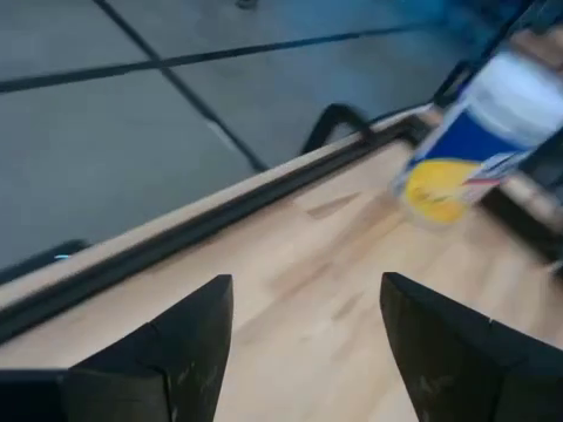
Query: From where this photo was taken, how far away is the spot at column 94, row 116 (feet)? A rough figure will do.
Result: about 5 feet
Query: Which is nearer to the camera, would you say: the spot at column 95, row 25 or the spot at column 119, row 355?
Result: the spot at column 119, row 355
Query: Where along the depth axis is the spot at column 173, row 156, counting from the camera (feet)? A rough figure will do.
Result: about 5 feet
Query: Who's farther from the camera here, the spot at column 65, row 238 or the spot at column 218, row 271?
Result: the spot at column 65, row 238
